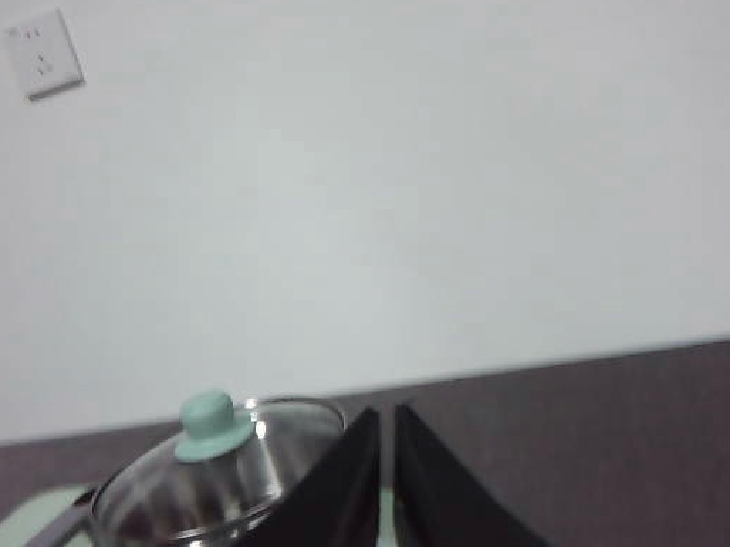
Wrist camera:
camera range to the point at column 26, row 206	35.2 in
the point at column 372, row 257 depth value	31.1 in
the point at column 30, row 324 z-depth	37.1 in
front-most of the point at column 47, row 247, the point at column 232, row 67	the point at column 232, row 67
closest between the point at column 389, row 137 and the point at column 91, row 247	the point at column 389, row 137
